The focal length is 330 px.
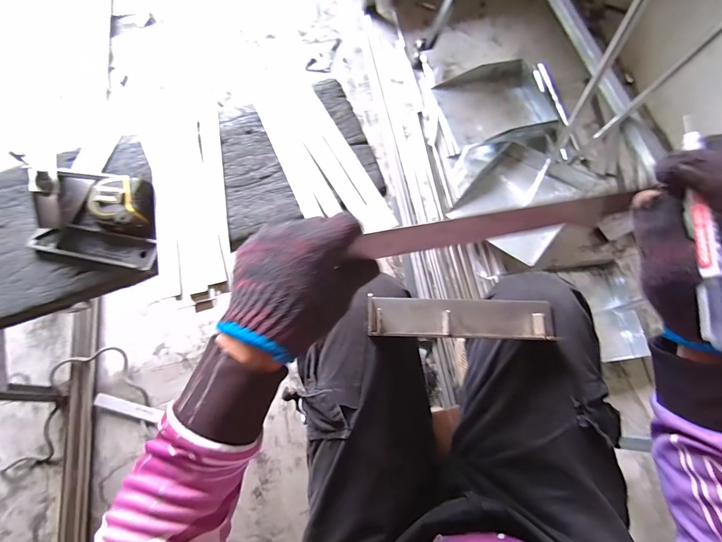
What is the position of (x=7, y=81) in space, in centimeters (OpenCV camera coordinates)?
(-110.3, -59.0, 104.3)

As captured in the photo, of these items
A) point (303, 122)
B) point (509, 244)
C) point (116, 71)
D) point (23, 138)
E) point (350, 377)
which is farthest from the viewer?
point (116, 71)

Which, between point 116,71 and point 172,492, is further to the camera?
point 116,71

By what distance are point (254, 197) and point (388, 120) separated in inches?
26.21

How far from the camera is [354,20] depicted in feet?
3.828

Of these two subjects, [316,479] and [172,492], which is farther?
[316,479]

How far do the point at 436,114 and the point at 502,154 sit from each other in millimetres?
234

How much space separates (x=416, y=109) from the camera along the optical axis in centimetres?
105.0

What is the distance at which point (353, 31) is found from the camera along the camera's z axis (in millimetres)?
1148

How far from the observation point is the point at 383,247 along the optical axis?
0.981 feet

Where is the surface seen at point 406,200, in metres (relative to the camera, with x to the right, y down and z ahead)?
(0.129, -0.201, 0.950)

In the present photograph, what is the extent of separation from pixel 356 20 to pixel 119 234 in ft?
3.687

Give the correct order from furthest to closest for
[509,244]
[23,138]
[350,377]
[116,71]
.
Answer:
[116,71] > [23,138] > [509,244] > [350,377]

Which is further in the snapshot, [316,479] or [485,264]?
[485,264]

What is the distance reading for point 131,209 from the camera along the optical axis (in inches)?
18.15

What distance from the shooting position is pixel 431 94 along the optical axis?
3.398 ft

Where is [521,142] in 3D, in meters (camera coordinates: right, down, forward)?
(0.461, -0.367, 0.958)

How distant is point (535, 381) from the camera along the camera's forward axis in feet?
1.207

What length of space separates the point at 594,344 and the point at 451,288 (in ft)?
1.553

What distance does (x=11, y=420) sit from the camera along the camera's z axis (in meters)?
0.775

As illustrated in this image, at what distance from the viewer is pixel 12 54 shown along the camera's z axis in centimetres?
107.9

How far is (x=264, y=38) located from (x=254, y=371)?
1273 millimetres

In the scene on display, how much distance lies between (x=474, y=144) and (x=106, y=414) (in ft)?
3.807
